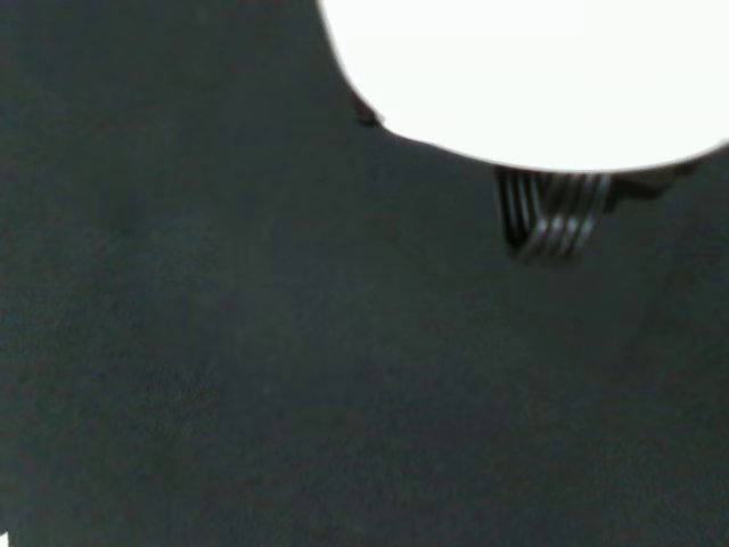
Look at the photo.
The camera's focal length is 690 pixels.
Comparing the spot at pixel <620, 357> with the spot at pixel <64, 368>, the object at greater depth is the spot at pixel <64, 368>.
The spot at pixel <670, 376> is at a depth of 11.8 inches.
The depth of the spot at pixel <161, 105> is 14.1 inches.
